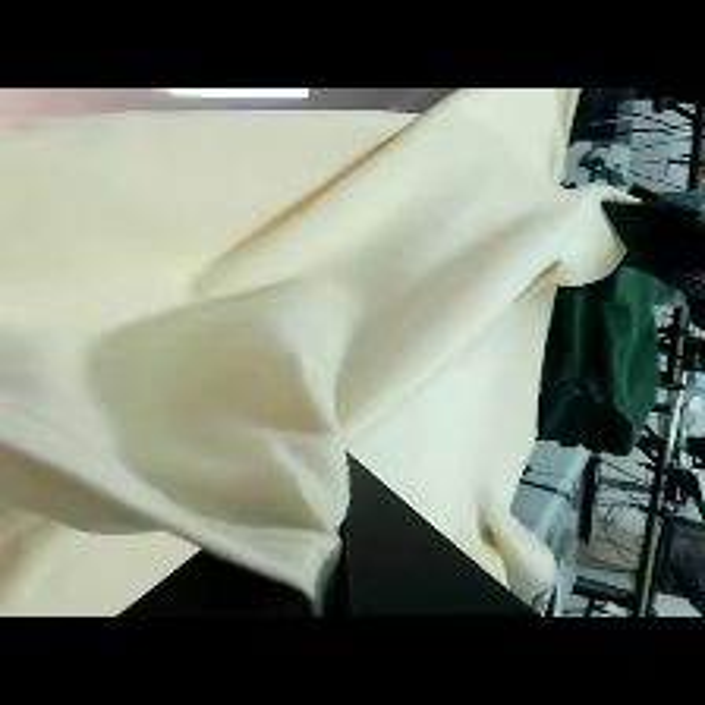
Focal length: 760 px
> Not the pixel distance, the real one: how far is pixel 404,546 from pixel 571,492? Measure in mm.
~942 mm
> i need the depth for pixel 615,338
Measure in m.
~0.884 m
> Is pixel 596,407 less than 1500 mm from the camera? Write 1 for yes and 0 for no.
1
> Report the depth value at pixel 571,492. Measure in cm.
~100.6 cm
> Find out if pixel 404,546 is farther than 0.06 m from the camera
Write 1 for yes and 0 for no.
1
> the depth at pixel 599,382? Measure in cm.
~91.7 cm
